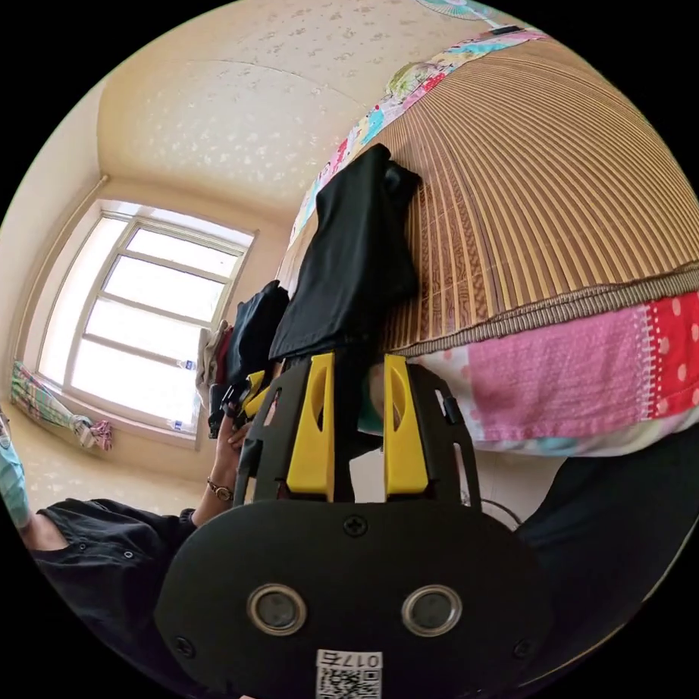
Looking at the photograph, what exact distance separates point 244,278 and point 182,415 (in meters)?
1.384

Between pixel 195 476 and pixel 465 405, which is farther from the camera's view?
pixel 195 476

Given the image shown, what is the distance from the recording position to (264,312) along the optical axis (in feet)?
2.389

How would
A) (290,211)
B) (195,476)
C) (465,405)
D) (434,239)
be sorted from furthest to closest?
(290,211), (195,476), (434,239), (465,405)

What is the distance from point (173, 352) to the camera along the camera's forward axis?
156.1 cm

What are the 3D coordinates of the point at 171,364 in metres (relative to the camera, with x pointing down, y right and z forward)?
(0.104, -1.607, 1.527)

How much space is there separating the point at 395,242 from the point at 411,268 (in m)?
0.045

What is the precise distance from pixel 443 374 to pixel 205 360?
967mm

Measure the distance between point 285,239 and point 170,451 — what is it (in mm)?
2315

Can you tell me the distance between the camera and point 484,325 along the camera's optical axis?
14.5 cm

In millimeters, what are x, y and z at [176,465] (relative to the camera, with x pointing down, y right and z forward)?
(952, -1498, 1286)

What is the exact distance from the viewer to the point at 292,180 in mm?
1573

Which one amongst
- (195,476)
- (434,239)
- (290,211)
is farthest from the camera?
(290,211)

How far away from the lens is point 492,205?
0.154m

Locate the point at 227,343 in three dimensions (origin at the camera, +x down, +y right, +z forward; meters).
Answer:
(-0.036, -0.559, 0.882)

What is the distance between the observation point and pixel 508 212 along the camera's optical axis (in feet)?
0.454

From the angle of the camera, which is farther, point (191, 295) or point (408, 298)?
point (191, 295)

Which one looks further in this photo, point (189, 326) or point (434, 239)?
point (189, 326)

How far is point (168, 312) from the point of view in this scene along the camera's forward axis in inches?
61.39

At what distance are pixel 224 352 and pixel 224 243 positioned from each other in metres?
1.754

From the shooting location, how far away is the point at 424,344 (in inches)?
7.70

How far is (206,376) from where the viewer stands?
789 mm

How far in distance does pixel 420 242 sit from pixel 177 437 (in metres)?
2.067
